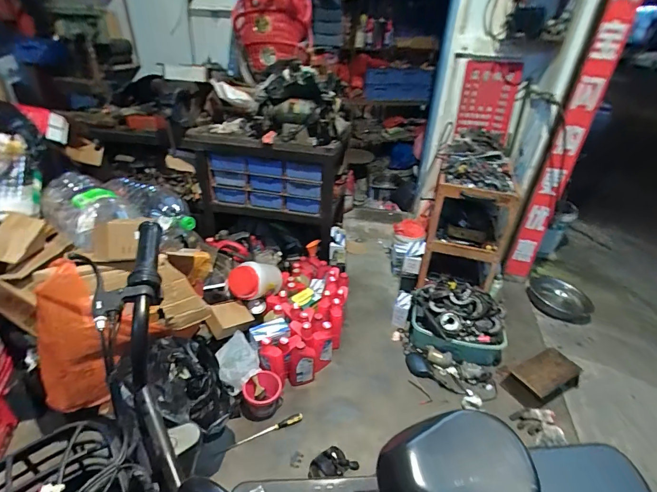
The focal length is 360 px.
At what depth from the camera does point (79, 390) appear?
1243 millimetres

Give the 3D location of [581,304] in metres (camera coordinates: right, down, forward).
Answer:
(1.584, 0.365, 2.267)

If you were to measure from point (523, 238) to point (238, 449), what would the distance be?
2.041 metres

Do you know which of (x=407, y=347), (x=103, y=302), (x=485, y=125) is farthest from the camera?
(x=485, y=125)

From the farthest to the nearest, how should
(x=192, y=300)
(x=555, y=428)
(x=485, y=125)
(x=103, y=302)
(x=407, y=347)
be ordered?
(x=485, y=125), (x=407, y=347), (x=555, y=428), (x=192, y=300), (x=103, y=302)

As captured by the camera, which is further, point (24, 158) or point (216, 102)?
point (216, 102)

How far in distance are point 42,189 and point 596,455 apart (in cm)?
199.6

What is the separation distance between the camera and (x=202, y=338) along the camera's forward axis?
1619 mm

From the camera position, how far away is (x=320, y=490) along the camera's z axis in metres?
1.011

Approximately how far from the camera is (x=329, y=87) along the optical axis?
178.2 cm

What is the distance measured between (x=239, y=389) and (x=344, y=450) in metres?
0.493

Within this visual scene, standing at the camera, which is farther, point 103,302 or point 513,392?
point 513,392

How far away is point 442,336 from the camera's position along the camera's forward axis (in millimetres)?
1768

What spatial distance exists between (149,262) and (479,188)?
1508 millimetres

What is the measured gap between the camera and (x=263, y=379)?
1.527 meters

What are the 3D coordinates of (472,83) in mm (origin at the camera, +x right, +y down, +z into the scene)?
(864, -976, 2173)

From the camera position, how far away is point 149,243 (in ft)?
1.959

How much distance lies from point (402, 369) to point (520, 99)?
5.799ft

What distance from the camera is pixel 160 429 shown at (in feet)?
1.710

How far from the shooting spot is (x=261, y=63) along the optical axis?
6.128ft

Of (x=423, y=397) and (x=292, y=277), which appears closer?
(x=423, y=397)

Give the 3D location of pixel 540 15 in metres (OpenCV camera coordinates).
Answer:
(1.120, -1.218, 1.913)

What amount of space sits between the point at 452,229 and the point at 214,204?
1.365m
